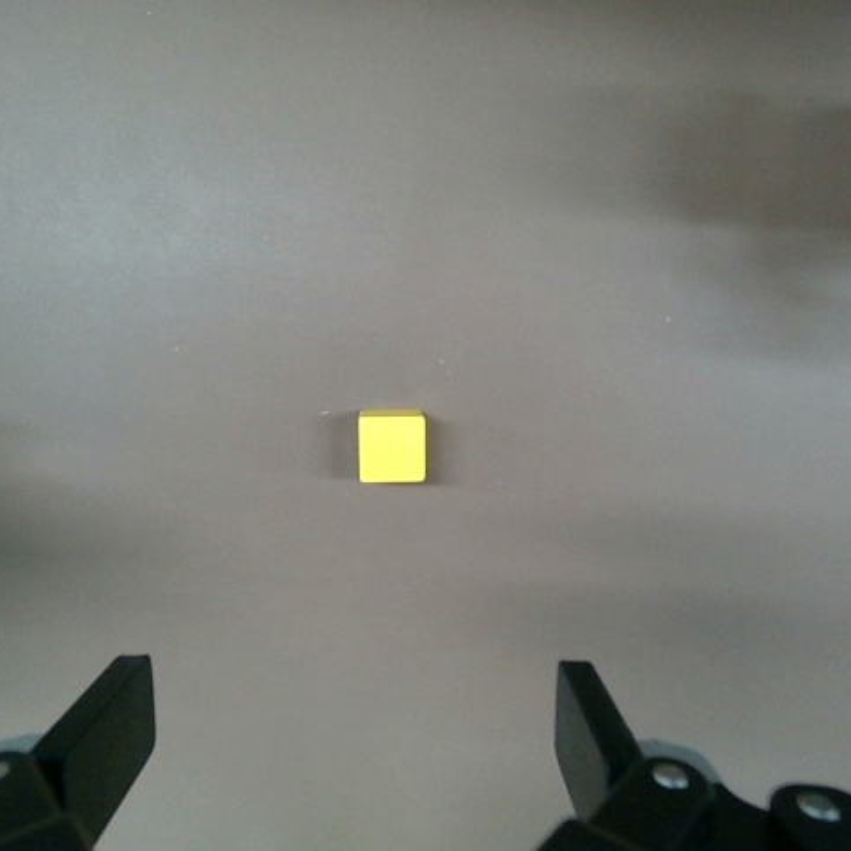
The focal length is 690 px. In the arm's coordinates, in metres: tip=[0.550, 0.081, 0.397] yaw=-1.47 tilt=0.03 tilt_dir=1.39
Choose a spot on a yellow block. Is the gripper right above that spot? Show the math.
Yellow block: pixel (392, 435)
Going straight down, the gripper lands at: (402, 458)
Offset right in the picture ≈ -0.007 m
Offset up in the picture ≈ 0.017 m
Picture right, in the arm's axes = (cos(yaw), sin(yaw)) = (cos(-1.47), sin(-1.47)) = (0.101, -0.995)
Picture up, in the arm's axes = (-sin(yaw), cos(yaw)) = (0.995, 0.101)
Move = offset right · picture right + offset up · picture up = -0.007 · (0.101, -0.995) + 0.017 · (0.995, 0.101) = (0.016, 0.009) m
Target = tip + move = (0.550, 0.081) + (0.016, 0.009) = (0.566, 0.090) m
Distance to move = √(0.016² + 0.009²) = 0.018 m
Lined up (within 0.02 m)? 0.018 < 0.02, so yes
